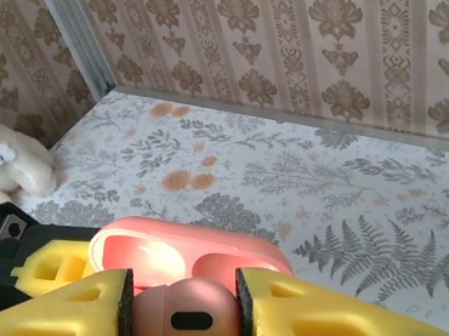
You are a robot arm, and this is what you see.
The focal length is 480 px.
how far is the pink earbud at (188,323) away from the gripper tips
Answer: 0.9 cm
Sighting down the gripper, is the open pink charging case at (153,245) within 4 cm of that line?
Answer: yes
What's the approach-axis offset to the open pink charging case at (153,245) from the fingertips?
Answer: 4.0 cm
